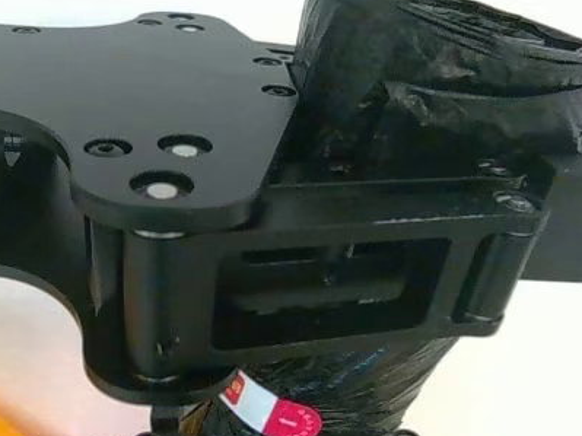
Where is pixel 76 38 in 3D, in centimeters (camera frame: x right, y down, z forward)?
(-3.9, -3.3, 10.4)

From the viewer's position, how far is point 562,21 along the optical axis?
0.206m

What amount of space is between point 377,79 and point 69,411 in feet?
1.061

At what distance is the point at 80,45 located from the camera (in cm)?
10.1

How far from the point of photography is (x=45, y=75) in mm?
83

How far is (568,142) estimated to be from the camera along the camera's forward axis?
0.088 meters

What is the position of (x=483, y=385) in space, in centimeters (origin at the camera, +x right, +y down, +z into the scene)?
(8.2, 7.2, 24.8)

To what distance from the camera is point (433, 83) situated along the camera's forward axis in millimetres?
80

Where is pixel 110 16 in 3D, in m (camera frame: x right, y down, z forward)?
(-0.079, -0.088, 0.252)

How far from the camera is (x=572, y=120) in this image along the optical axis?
0.086 meters

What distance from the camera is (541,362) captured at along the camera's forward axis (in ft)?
0.780

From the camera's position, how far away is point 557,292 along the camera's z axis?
230 mm

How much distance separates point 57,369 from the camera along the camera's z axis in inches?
12.85
